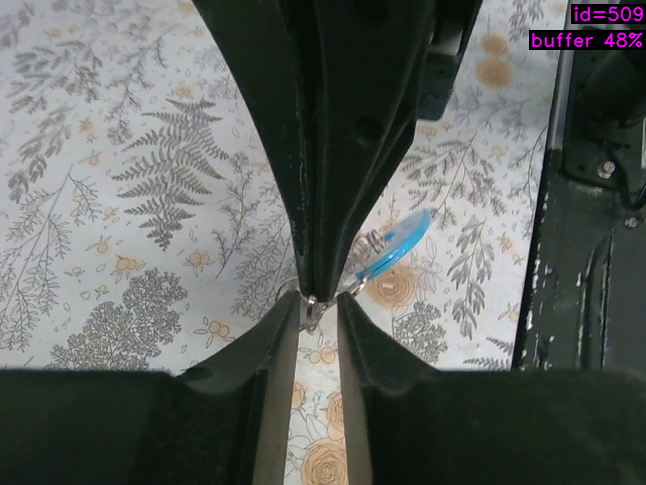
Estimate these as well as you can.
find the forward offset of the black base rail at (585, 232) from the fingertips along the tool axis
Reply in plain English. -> Estimated 15.0 cm.
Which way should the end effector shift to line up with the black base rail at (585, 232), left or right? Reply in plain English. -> For the black base rail at (585, 232), it's right.
